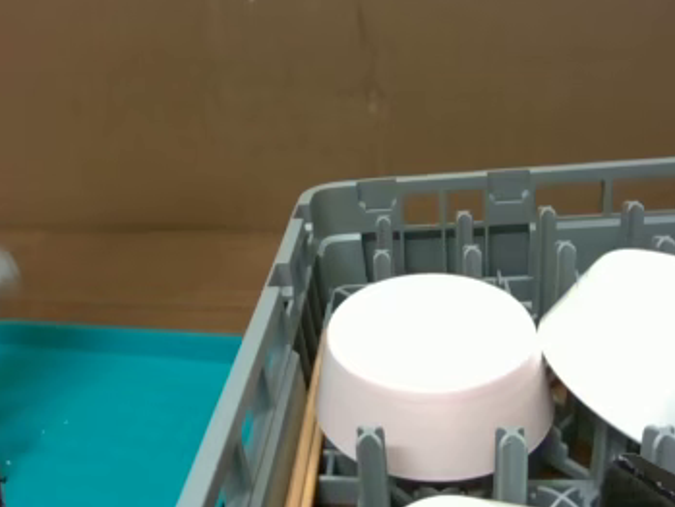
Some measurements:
What's the distance from my viewpoint to pixel <585, 76>?
A: 532 mm
B: 833 mm
A

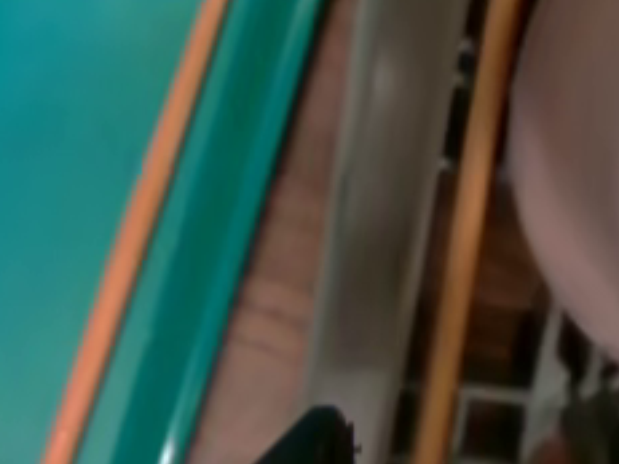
What's the distance from my viewpoint to pixel <296, 282>?
A: 29 mm
B: 57 mm
C: 212 mm
D: 109 mm
C

